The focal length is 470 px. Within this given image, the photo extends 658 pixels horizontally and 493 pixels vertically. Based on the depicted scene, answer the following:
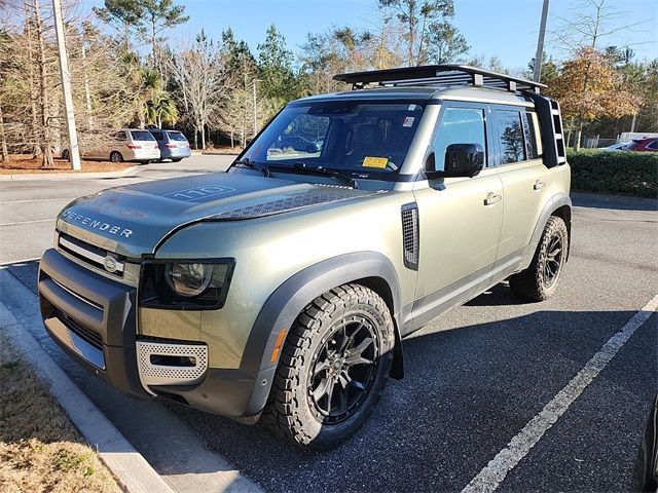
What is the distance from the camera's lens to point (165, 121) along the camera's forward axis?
37.3 meters

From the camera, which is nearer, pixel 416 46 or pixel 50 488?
pixel 50 488

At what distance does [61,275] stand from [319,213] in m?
1.39

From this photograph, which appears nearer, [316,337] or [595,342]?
[316,337]

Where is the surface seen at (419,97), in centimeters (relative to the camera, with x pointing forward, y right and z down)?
(324, 63, -103)

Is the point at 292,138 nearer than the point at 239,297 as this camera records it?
No

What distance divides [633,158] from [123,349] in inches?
525

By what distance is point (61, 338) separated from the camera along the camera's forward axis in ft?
8.29

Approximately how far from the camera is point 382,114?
10.8 ft

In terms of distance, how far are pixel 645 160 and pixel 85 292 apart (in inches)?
521

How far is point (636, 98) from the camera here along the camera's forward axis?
15570 millimetres

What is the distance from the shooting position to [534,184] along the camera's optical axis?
4.16 meters

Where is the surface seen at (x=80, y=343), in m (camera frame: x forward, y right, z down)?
(2.38, -1.26, 0.49)

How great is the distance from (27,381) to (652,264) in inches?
280

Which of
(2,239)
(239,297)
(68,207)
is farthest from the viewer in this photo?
(2,239)

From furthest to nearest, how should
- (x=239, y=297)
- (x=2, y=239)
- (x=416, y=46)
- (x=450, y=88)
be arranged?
(x=416, y=46) > (x=2, y=239) > (x=450, y=88) > (x=239, y=297)

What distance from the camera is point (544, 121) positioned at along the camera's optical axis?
180 inches

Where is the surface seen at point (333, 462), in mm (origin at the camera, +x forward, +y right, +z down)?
(2461, 24, 1136)

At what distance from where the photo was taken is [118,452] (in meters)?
2.39

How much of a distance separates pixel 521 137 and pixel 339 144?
190 cm

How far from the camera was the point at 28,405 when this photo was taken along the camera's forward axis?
2.73 metres

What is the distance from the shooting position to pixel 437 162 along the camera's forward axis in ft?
10.4

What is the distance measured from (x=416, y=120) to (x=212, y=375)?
2.08 metres
